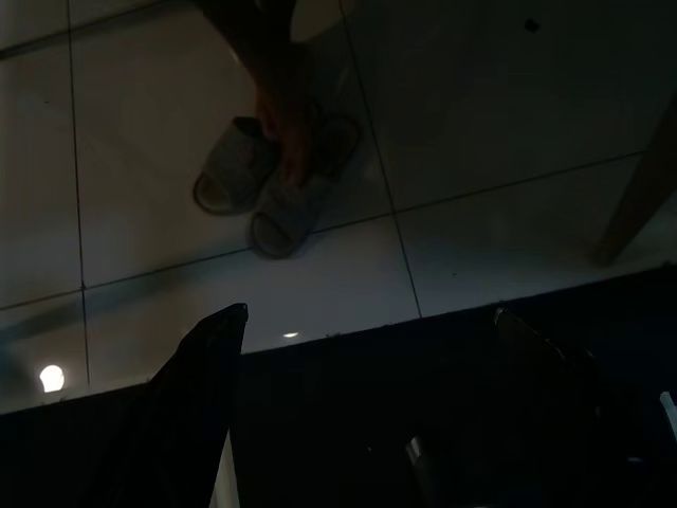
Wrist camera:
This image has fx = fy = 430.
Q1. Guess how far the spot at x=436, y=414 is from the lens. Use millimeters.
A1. about 367 mm

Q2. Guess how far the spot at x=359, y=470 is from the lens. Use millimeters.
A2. about 364 mm

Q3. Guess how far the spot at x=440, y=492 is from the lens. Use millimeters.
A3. about 350 mm

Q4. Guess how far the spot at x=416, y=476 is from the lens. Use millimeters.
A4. about 356 mm

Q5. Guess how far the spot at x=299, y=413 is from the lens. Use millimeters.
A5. about 382 mm

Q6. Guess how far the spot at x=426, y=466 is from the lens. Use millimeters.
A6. about 357 mm

